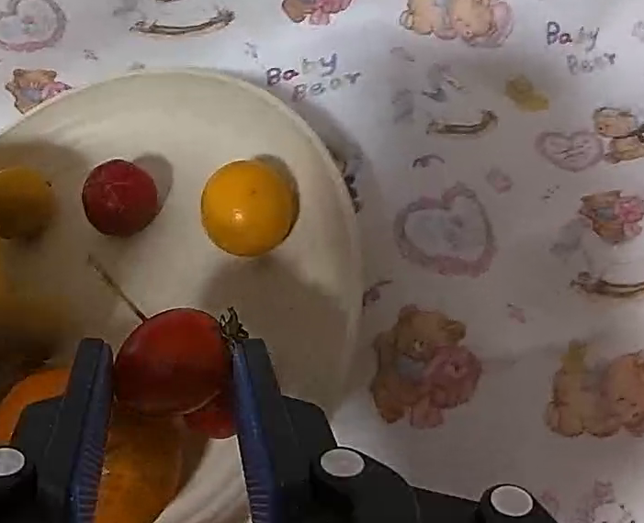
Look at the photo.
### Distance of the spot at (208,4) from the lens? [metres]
0.205 metres.

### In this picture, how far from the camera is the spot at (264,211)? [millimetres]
160 millimetres.

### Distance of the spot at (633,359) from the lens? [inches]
5.7 inches.

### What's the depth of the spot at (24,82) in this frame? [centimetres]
21.5 centimetres.

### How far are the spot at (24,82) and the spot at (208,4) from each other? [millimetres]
91 millimetres.

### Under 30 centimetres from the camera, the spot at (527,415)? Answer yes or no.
Yes.

